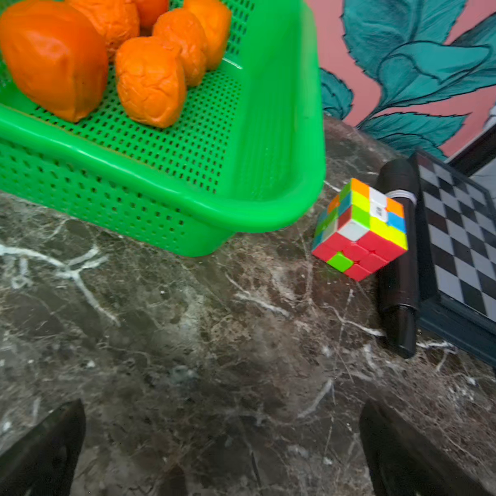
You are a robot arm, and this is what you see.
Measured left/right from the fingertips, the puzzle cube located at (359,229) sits 4.5 inches to the right.
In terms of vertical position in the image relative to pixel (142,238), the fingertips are further down.
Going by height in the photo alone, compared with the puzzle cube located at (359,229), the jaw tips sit lower.
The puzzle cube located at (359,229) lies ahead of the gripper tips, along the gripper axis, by 6.2 inches.
